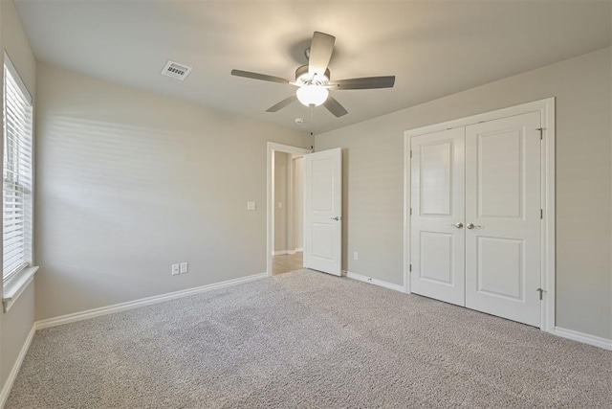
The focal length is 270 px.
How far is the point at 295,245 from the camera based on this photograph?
6.48 metres

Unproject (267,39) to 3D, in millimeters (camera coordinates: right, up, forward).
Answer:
(-290, 1230, 2033)

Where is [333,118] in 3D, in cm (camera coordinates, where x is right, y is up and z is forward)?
(39, 124, 391)

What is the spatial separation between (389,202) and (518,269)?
1.57 metres

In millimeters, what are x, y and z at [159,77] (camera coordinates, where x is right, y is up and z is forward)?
(-1451, 1258, 2688)

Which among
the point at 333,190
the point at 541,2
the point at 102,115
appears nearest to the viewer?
the point at 541,2

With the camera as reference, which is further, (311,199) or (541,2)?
(311,199)

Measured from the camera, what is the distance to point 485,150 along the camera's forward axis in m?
2.84

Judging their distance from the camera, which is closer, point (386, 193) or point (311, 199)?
point (386, 193)

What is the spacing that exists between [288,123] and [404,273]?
2.71m

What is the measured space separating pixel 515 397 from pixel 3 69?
3.62 metres

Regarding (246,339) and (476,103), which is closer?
(246,339)

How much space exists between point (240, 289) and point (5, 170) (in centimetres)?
249

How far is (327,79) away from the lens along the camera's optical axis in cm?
212

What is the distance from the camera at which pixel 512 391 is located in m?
1.68

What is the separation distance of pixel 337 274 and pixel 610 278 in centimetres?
290

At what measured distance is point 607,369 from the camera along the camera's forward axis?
1906mm

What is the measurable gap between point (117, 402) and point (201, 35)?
96.4 inches

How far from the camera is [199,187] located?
136 inches

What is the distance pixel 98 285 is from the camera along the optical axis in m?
2.76

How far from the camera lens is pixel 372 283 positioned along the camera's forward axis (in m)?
3.92

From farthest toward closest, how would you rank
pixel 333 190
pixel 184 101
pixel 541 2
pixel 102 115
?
pixel 333 190
pixel 184 101
pixel 102 115
pixel 541 2

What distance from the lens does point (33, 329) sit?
2.36 meters
